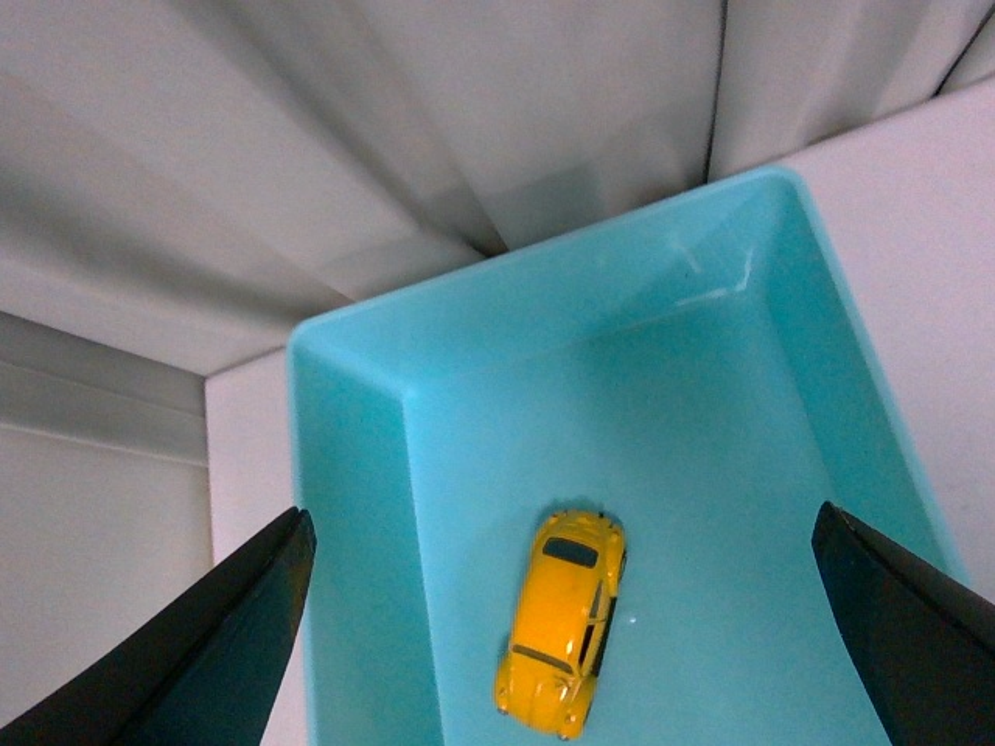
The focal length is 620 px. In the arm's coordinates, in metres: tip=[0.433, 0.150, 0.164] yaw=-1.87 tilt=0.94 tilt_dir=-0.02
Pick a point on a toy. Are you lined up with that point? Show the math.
Toy: pixel (551, 667)
Where the gripper would land if it went straight down: (673, 585)
Gap right in the picture ≈ -0.054 m
Gap up in the picture ≈ -0.038 m
Picture right, in the arm's axes = (cos(yaw), sin(yaw)) = (cos(-1.87), sin(-1.87)) = (-0.295, -0.956)
Picture up, in the arm's axes = (-sin(yaw), cos(yaw)) = (0.956, -0.295)
Move = gap right × picture right + gap up × picture up = -0.054 × (-0.295, -0.956) + (-0.038) × (0.956, -0.295) = (-0.020, 0.063) m
Target = tip + move = (0.433, 0.150) + (-0.020, 0.063) = (0.413, 0.213) m
Length of the move = √((-0.020)² + 0.063²) = 0.066 m
Lined up (within 0.02 m)? 0.066 ≥ 0.02, so no
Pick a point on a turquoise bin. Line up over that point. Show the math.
Turquoise bin: pixel (661, 366)
Where the gripper would land if it went straight down: (673, 585)
Gap right in the picture ≈ 0.004 m
Gap up in the picture ≈ 0.115 m
Picture right, in the arm's axes = (cos(yaw), sin(yaw)) = (cos(-1.87), sin(-1.87)) = (-0.295, -0.956)
Picture up, in the arm's axes = (-sin(yaw), cos(yaw)) = (0.956, -0.295)
Move = gap right × picture right + gap up × picture up = 0.004 × (-0.295, -0.956) + 0.115 × (0.956, -0.295) = (0.109, -0.038) m
Target = tip + move = (0.433, 0.150) + (0.109, -0.038) = (0.542, 0.112) m
Length of the move = √(0.109² + (-0.038)²) = 0.115 m
Already lined up (within 0.02 m)? 0.115 ≥ 0.02, so no
